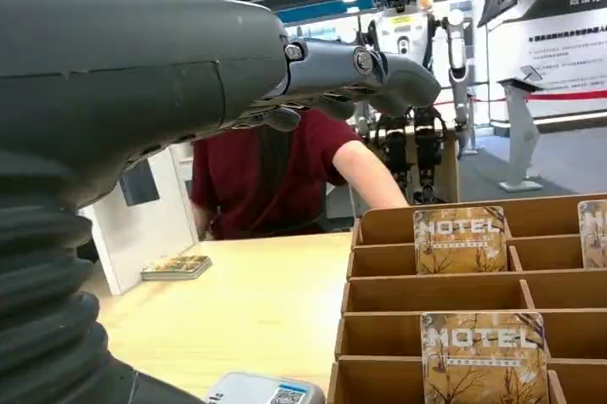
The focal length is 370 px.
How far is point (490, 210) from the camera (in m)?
0.22
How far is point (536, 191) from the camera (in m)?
2.38
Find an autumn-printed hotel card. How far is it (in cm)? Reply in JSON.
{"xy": [460, 246], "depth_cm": 22.2}
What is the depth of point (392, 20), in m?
1.55
